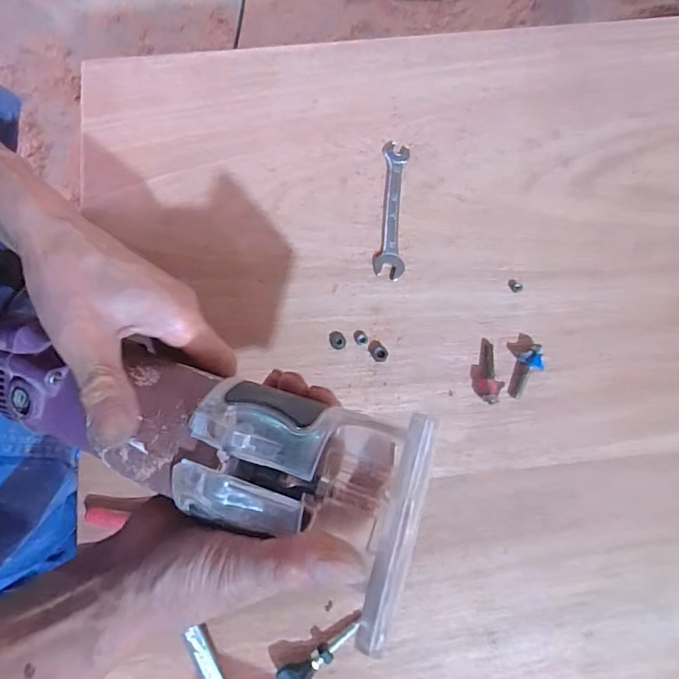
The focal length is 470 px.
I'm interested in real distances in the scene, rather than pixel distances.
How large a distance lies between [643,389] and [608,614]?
0.18m

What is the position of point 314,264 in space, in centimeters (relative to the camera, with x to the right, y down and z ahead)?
(-2.4, -6.9, 41.8)

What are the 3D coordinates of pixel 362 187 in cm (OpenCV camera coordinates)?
(2.1, -14.5, 43.4)

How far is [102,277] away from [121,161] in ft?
0.81

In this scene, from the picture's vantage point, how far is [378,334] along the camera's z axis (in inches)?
16.35

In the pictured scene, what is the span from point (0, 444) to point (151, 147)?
284 mm

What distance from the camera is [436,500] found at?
398 millimetres

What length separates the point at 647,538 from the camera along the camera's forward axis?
1.334ft

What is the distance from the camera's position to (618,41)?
48.2cm

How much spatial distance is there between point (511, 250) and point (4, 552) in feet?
1.48

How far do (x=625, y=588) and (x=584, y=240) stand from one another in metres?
0.28

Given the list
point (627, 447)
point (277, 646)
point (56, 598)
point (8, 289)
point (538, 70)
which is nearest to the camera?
point (56, 598)

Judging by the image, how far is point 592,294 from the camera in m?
0.43

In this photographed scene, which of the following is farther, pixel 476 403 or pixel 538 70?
pixel 538 70

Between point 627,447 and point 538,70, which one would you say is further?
point 538,70

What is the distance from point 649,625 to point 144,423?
1.333ft

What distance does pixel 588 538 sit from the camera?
0.40m

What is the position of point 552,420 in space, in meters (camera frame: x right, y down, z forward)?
(0.174, 0.064, 0.416)

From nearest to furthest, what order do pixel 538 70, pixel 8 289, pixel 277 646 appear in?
pixel 8 289
pixel 277 646
pixel 538 70

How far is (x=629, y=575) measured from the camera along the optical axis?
401mm

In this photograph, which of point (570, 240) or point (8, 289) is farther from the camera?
point (570, 240)

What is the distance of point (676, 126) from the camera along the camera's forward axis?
0.47 meters

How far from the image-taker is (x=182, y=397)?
8.99 inches
